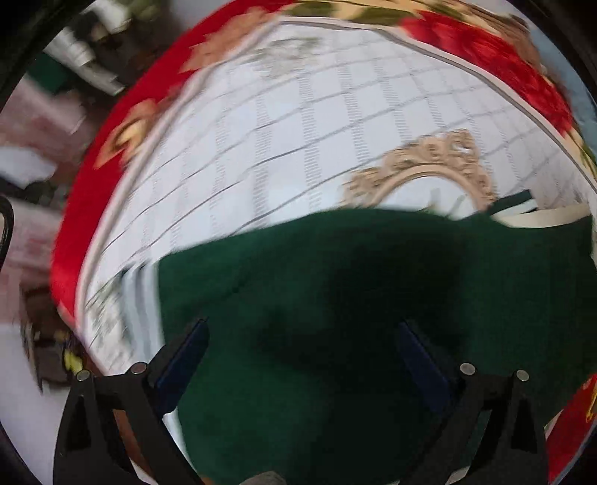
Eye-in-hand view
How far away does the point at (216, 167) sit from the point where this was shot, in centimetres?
26.2 cm
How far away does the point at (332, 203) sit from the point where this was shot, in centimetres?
22.3 cm
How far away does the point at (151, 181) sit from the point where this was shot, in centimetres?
28.9 cm
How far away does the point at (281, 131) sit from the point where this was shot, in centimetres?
25.4 cm
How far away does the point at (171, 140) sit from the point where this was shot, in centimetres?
29.5 cm
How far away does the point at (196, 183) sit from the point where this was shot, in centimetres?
26.5 cm
